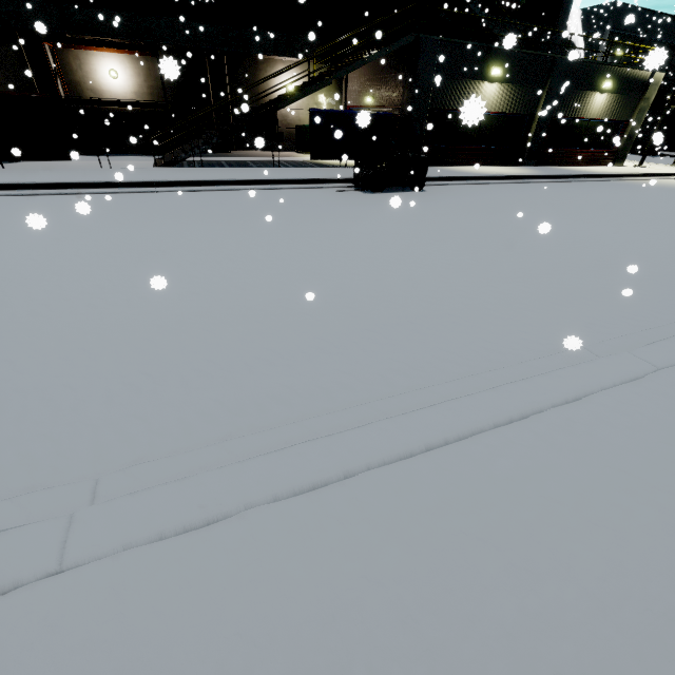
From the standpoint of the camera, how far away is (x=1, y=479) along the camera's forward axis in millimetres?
2404

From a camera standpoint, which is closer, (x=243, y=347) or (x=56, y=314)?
(x=243, y=347)

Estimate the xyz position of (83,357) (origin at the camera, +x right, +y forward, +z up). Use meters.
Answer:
(-2.70, 3.59, -0.21)

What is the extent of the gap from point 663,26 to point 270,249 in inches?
2837

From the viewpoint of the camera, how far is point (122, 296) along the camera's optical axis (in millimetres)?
4727

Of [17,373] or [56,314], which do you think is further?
[56,314]

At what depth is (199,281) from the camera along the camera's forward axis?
17.3ft

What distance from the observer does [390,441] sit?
2445 millimetres

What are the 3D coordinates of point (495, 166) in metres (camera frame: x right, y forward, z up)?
(8.89, 19.03, 9.66)

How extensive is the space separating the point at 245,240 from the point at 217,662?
6.63m

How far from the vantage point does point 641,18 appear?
143 ft

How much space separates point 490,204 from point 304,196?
20.4 feet

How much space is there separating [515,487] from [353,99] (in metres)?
24.1

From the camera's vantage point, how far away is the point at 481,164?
18.6 meters

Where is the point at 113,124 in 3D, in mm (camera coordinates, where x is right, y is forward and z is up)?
(-12005, 18078, 11384)

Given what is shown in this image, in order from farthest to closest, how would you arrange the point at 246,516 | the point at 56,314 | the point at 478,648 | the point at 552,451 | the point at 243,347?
the point at 56,314
the point at 243,347
the point at 552,451
the point at 246,516
the point at 478,648

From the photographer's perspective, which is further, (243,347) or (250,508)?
(243,347)

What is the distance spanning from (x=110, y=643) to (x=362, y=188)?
12.6 metres

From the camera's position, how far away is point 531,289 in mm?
5555

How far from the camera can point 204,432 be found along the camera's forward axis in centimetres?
282

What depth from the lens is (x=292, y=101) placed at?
45.8ft

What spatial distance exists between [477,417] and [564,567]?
1.06 m

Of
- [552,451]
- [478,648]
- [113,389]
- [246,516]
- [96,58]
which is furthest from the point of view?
[96,58]
